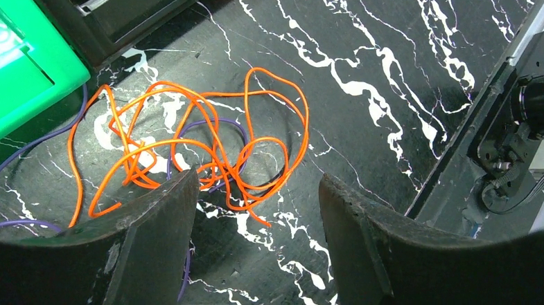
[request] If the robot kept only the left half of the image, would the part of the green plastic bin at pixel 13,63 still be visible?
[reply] Yes.
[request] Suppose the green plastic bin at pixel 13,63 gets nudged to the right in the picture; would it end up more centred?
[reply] Yes.
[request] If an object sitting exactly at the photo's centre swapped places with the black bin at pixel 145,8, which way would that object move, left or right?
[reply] Left.
